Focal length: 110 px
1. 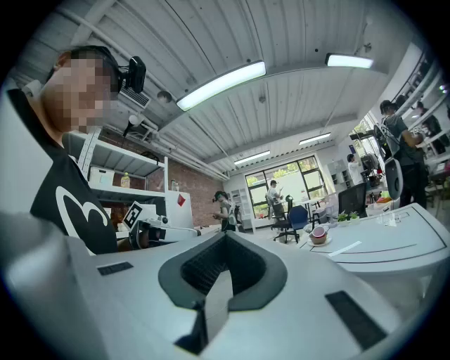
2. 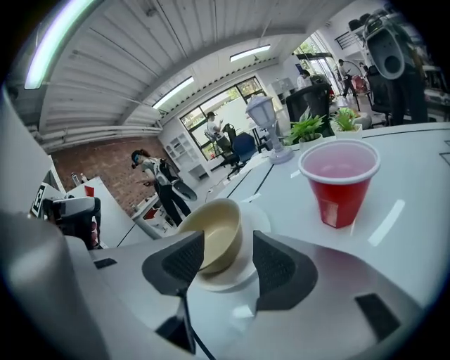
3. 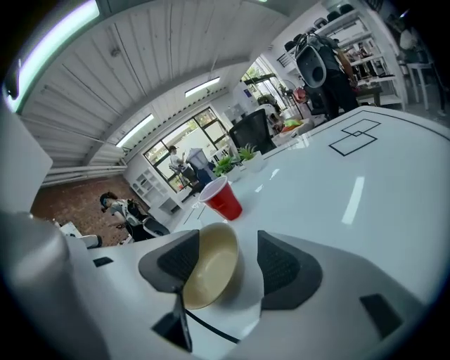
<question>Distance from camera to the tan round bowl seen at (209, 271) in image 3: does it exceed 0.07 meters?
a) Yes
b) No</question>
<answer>a</answer>
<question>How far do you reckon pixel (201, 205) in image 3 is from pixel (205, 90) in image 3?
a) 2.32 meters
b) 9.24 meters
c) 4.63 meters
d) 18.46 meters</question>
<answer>c</answer>
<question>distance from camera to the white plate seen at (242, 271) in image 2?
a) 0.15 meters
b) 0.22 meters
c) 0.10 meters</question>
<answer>c</answer>
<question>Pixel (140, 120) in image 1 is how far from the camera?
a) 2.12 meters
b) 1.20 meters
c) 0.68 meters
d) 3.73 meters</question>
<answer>b</answer>
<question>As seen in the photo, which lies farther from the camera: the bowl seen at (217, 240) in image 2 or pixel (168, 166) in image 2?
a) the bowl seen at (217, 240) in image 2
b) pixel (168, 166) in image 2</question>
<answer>b</answer>
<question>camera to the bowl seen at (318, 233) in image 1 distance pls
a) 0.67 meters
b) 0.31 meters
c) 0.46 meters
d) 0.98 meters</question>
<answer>c</answer>
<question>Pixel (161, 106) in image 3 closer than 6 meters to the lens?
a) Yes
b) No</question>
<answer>a</answer>
